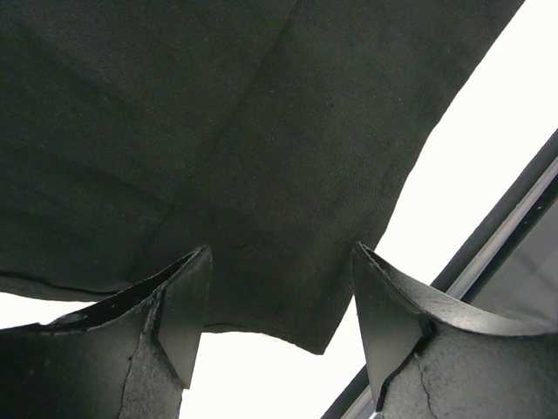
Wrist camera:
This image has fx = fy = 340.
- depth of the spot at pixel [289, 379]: 22.4 centimetres
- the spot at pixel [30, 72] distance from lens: 12.7 centimetres
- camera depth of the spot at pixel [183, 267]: 11.5 centimetres
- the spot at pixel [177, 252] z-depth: 16.6 centimetres
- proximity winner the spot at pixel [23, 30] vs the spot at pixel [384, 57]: the spot at pixel [23, 30]
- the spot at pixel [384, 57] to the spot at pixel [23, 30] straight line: 14.9 centimetres
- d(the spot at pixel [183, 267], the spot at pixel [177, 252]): 5.4 centimetres
